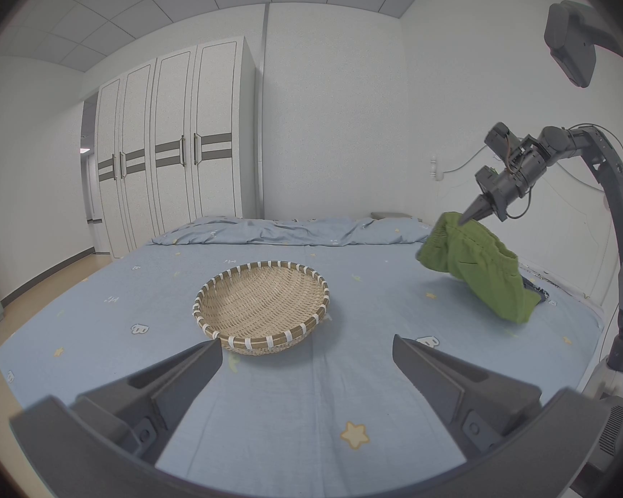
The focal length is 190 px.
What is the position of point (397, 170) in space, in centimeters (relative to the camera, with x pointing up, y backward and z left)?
(84.3, -182.0, -93.2)

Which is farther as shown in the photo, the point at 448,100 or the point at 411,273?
the point at 448,100

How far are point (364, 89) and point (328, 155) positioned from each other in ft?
2.686

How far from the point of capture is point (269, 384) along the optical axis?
0.244 m

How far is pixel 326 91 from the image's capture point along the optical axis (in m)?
1.501

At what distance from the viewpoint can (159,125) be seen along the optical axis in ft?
3.403

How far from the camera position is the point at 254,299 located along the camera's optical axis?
44.5 centimetres

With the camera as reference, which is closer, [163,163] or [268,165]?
[163,163]

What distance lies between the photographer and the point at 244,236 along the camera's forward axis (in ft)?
2.889

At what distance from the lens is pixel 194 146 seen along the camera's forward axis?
44.80 inches

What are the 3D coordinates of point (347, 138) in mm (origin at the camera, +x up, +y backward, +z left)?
(1102, -1679, -358)

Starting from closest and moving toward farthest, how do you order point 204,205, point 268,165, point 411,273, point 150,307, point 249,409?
point 249,409
point 150,307
point 411,273
point 204,205
point 268,165

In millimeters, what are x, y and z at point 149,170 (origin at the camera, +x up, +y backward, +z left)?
(637, -1144, 1317)

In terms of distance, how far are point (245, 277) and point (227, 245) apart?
454 mm

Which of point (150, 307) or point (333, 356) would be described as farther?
point (150, 307)

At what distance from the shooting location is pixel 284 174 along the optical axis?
5.750ft

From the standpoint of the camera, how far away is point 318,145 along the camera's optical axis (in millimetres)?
1687

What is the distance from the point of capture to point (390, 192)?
6.200 ft

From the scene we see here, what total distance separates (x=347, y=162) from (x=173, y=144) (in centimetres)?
156.7

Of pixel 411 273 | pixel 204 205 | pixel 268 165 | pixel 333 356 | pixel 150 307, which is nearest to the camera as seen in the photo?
pixel 333 356

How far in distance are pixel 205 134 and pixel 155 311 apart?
4.293 feet

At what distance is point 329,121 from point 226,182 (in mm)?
1158

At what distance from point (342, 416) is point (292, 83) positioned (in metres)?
2.232
